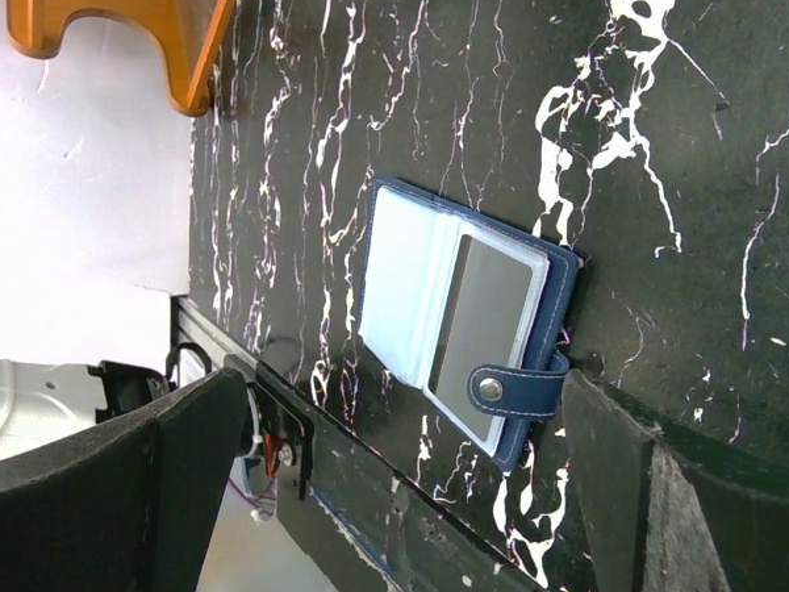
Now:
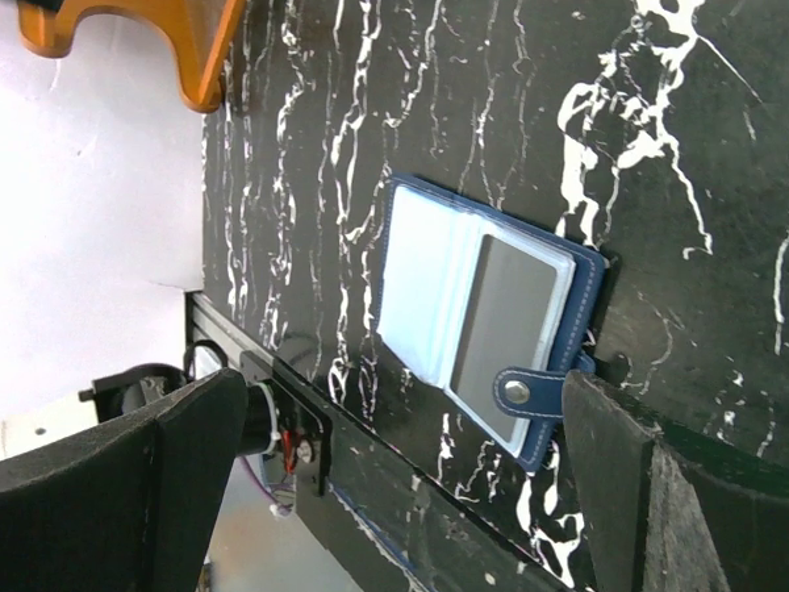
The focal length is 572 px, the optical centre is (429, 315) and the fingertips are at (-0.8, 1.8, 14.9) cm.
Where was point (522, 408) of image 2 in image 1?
[497, 406]
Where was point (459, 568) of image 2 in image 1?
[436, 571]
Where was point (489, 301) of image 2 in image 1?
[467, 302]
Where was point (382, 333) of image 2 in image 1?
[363, 335]
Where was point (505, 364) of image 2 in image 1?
[481, 362]
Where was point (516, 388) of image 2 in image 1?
[490, 386]
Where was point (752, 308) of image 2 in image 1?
[720, 305]
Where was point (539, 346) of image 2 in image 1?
[515, 345]
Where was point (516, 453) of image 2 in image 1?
[491, 452]
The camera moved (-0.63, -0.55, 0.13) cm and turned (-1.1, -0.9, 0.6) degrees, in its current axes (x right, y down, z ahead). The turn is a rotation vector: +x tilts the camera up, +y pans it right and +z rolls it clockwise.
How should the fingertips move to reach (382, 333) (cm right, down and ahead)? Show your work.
Match in image 1: (363, 335)
Lens distortion: small, but there's too little parallax to triangulate reliably
Depth by eye ≈ 35.3 cm
Right of the camera = (x - centre x) · depth / focal length = (382 - 429) · 35.3 / 572 = -2.9 cm
Down from the camera = (y - centre y) · depth / focal length = (333 - 315) · 35.3 / 572 = 1.1 cm
From the fingertips = (right, down, depth) - fingertips = (-2.9, 1.1, 35.3) - (-0.8, 1.8, 14.9) = (-2.1, -0.7, 20.4) cm
Between the fingers? no
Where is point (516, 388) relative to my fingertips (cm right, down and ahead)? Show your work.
Match in image 1: (490, 386)
Lens distortion: small
Corrected for the turn = (490, 386) rotated by (1.1, 0.9, -0.6) degrees = (500, 374)
Shift in x = 500 - 516 = -16 px
Pixels from centre = 500 - 429 = 71 px
Depth = (focal length · move right - pixels from centre · move ahead) / shift = (572 · (-0.63) - 71 · 0.13) / (-16) = (-360.36 - 9.23) / (-16) = -369.59 / (-16) = 23.1 cm
Right of the camera = (x - centre x) · depth / focal length = (516 - 429) · 23.1 / 572 = 3.5 cm
Down from the camera = (y - centre y) · depth / focal length = (388 - 315) · 23.1 / 572 = 2.9 cm
From the fingertips = (right, down, depth) - fingertips = (3.5, 2.9, 23.1) - (-0.8, 1.8, 14.9) = (4.3, 1.1, 8.2) cm
Between the fingers? no
